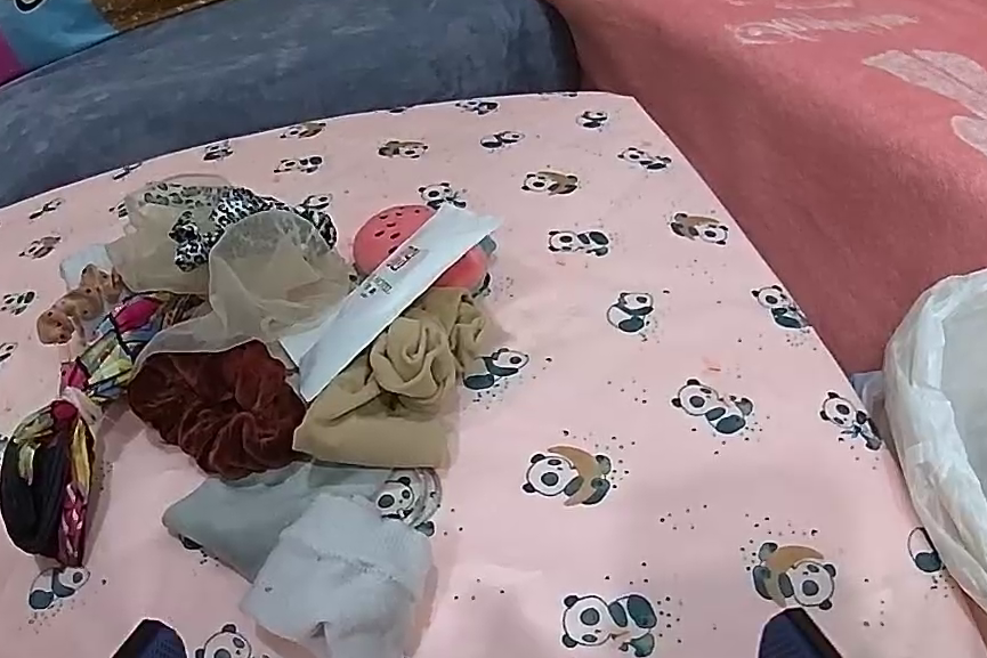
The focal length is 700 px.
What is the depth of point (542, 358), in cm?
33.9
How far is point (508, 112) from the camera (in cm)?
52.1
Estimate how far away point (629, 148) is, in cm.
47.2
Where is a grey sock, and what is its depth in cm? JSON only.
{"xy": [341, 575], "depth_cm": 22.7}
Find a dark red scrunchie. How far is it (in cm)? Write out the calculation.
Location: (216, 404)
Edge pixels: (209, 354), (225, 479)
Size in the image = √((225 - 209)² + (479 - 354)²) = 126 px
Physical size ≈ 5.5 cm
Depth = focal length · physical size / size in the image = 700 · 5.5 / 126 = 30.6 cm
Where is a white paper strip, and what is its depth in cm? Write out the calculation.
Location: (398, 301)
Edge pixels: (297, 368), (466, 212)
Size in the image = √((466 - 297)² + (368 - 212)²) = 230 px
Physical size ≈ 10.7 cm
Depth = focal length · physical size / size in the image = 700 · 10.7 / 230 = 32.6 cm
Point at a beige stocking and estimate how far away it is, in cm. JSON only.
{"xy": [398, 381], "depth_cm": 28.1}
